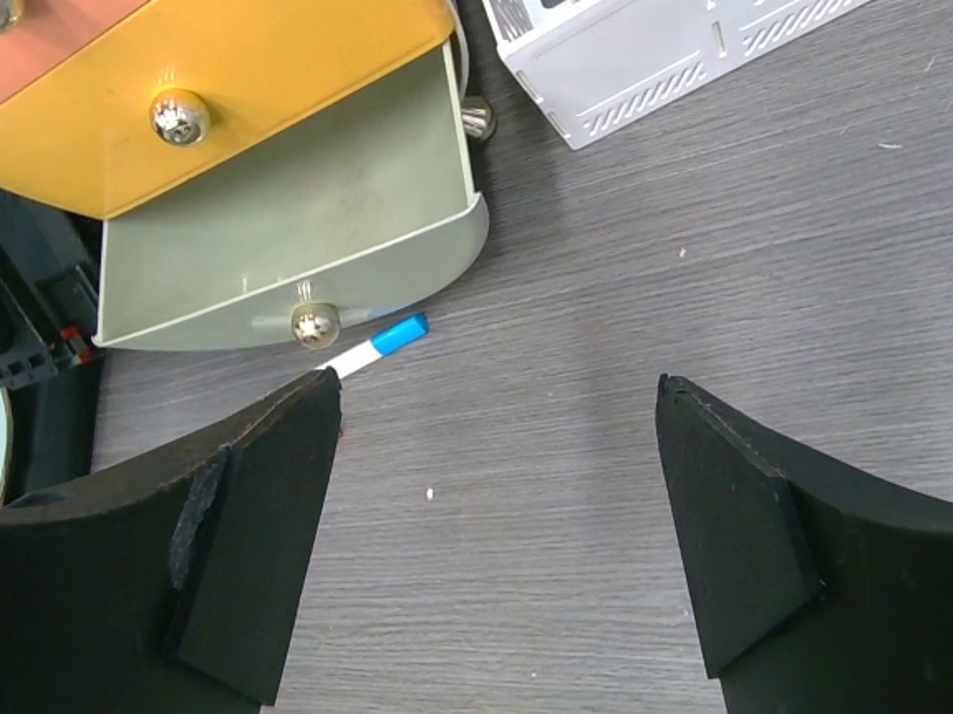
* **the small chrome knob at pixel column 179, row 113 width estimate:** 2.2 cm
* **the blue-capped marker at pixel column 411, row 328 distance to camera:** 34.6 cm
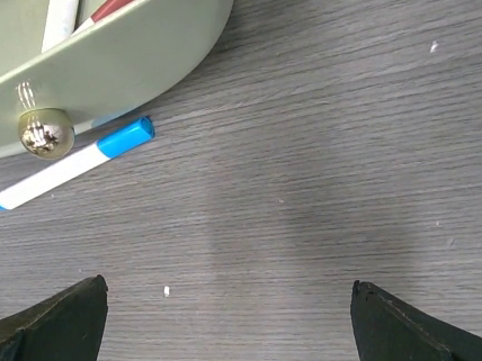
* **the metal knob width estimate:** 2.2 cm
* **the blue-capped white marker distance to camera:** 22.9 cm
